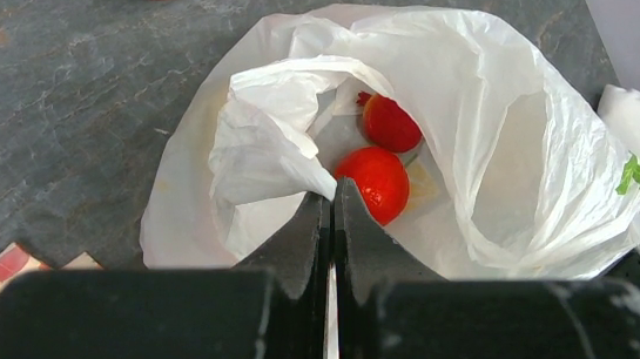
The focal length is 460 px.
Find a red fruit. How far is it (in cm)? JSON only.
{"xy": [375, 168], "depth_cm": 44.0}
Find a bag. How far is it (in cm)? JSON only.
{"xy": [516, 168], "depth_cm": 30.1}
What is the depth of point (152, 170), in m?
0.387
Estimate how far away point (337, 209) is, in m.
0.117
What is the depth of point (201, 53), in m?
0.432
